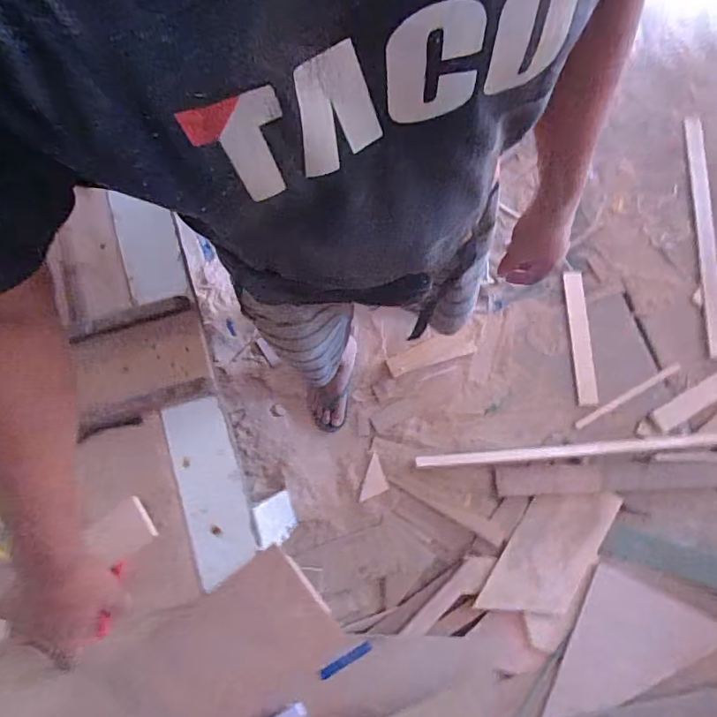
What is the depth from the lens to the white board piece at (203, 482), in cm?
59.3
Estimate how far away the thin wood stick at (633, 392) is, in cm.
136.6
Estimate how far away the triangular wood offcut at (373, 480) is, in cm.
134.9
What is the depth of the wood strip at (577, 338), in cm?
139.9
